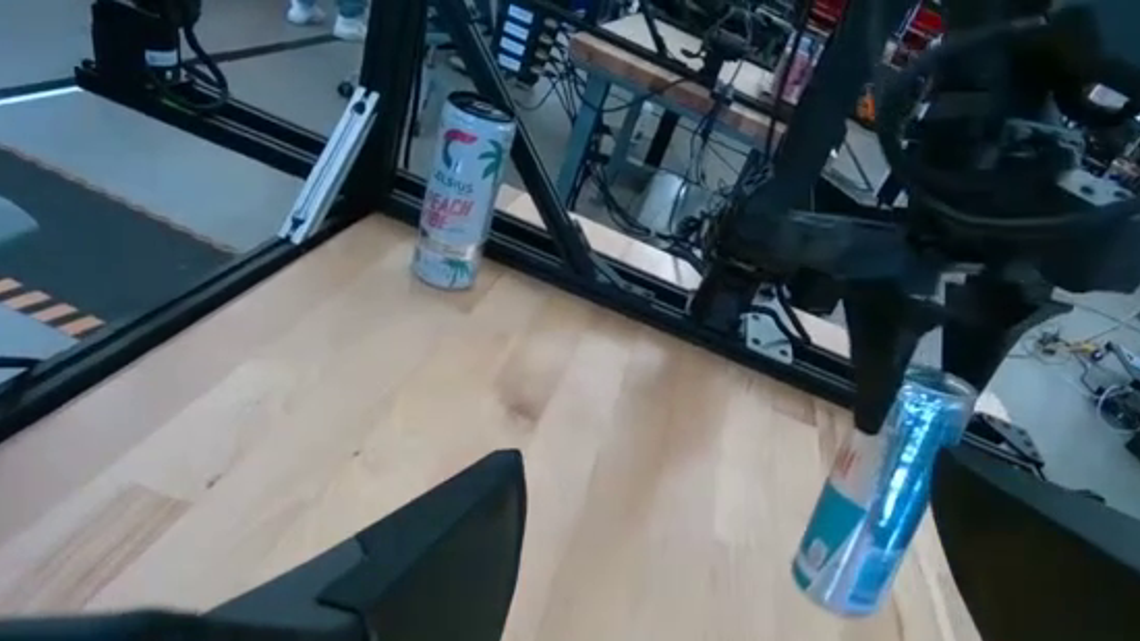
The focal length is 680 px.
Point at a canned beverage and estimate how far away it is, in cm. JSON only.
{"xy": [477, 127], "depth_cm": 50.5}
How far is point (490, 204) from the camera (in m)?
0.555
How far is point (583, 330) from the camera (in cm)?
61.2
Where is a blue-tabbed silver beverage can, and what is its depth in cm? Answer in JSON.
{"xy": [873, 498], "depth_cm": 34.4}
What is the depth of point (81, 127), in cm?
192.3
